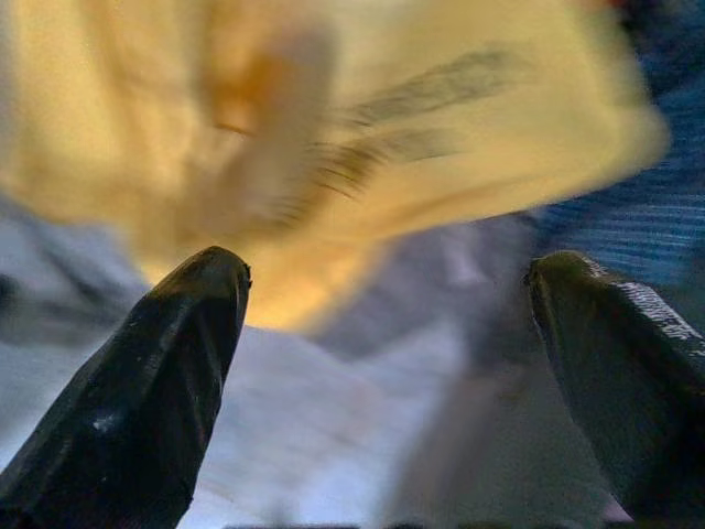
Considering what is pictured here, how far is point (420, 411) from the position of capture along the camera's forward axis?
897 millimetres

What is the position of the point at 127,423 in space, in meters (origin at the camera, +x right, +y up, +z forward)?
(-0.029, -0.021, 0.056)

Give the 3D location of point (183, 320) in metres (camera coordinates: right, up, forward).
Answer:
(-0.026, -0.009, 0.069)

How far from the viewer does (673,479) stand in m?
0.060

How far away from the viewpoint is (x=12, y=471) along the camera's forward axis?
5.4cm

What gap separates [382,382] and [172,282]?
0.846 m

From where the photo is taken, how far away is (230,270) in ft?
0.297

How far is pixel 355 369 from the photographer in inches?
34.31

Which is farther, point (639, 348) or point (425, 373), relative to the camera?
point (425, 373)

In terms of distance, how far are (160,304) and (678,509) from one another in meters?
0.086

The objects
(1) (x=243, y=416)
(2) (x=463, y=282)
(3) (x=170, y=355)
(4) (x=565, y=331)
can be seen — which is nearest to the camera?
(3) (x=170, y=355)

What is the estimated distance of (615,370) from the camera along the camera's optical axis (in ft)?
0.233

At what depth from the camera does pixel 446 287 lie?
3.370 feet

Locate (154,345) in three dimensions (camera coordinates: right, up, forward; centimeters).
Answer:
(-2.8, -1.2, 6.3)

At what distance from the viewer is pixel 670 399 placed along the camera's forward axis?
0.059 m

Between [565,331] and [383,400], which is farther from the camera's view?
[383,400]

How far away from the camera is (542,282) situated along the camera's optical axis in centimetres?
9.8

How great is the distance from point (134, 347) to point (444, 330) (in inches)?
37.75

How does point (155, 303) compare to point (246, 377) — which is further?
point (246, 377)

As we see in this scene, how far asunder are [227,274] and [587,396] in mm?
71

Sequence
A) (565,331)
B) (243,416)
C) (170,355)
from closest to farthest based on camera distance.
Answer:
(170,355) < (565,331) < (243,416)

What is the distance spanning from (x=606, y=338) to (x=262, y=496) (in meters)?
0.767
